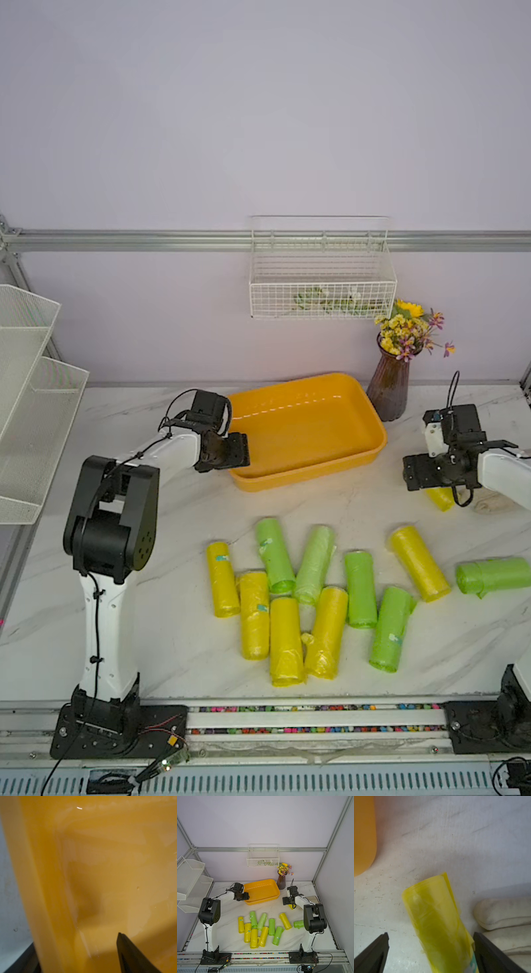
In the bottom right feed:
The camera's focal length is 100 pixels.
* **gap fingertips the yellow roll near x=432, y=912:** 24mm
